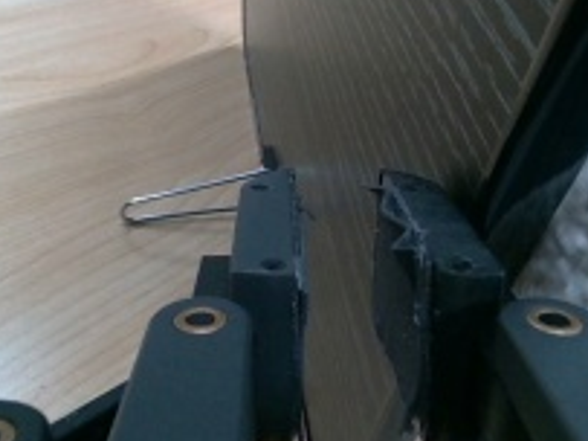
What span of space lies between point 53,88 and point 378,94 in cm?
22.1

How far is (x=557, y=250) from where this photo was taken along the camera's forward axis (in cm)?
9.2

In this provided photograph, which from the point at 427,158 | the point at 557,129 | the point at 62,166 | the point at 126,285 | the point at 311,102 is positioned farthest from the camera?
the point at 62,166

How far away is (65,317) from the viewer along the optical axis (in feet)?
0.790

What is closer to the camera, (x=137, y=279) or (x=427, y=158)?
(x=427, y=158)

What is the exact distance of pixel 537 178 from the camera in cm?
8.3

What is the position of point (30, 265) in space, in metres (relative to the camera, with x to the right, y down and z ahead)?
(-0.106, 0.018, 0.248)

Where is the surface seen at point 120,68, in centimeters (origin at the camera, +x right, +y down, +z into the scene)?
(-9.7, -8.5, 34.6)

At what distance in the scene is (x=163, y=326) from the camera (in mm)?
71

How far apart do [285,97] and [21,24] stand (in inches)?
6.54

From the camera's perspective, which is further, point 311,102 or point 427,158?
point 311,102

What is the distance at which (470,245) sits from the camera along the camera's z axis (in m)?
0.083

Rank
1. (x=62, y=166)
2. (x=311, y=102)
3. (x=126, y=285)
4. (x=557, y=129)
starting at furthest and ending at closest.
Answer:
(x=62, y=166) → (x=126, y=285) → (x=311, y=102) → (x=557, y=129)

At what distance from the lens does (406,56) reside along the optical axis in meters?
0.123

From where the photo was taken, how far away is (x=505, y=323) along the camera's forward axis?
0.239ft

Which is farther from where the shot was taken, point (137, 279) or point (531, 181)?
point (137, 279)

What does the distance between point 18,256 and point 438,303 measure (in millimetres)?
214

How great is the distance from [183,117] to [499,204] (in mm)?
274

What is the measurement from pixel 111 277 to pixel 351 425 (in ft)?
0.414

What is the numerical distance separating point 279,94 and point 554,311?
225 millimetres

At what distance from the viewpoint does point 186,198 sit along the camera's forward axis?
1.002ft

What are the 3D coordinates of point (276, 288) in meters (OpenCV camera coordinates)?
(-0.002, 0.009, 0.079)

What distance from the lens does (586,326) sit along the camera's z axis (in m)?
0.072
